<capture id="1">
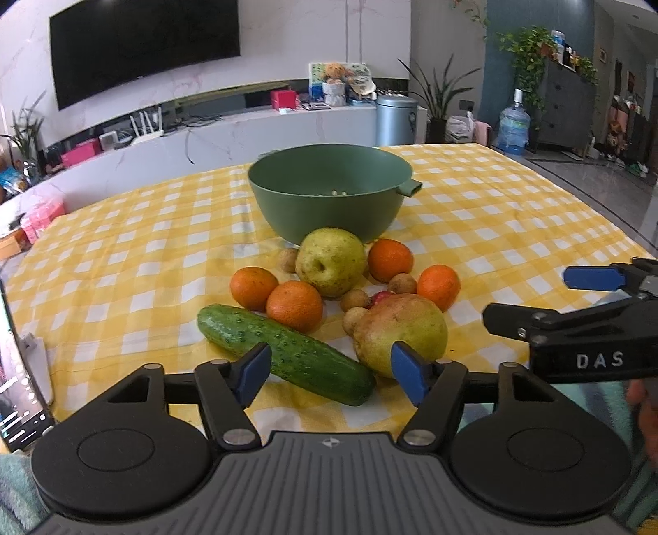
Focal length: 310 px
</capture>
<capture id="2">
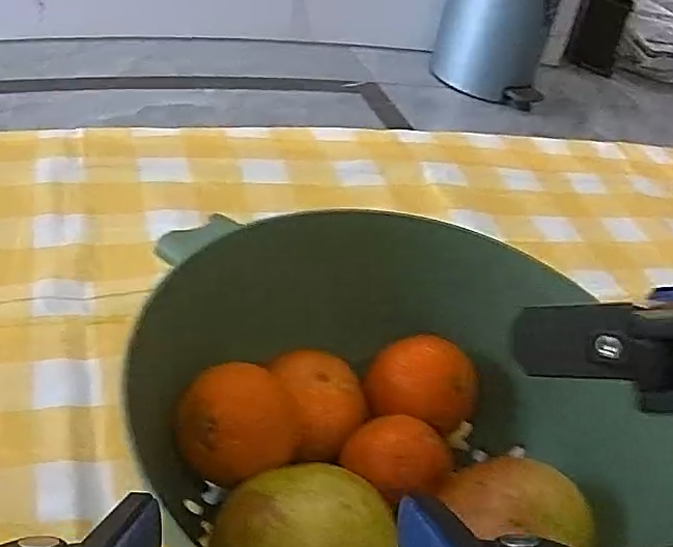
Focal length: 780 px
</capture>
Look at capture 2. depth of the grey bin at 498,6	154.9 centimetres
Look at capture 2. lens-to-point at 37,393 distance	30.4 centimetres
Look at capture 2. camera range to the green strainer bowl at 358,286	32.0 centimetres
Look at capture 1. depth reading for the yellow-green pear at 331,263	25.2 centimetres
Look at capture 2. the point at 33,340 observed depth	32.7 centimetres
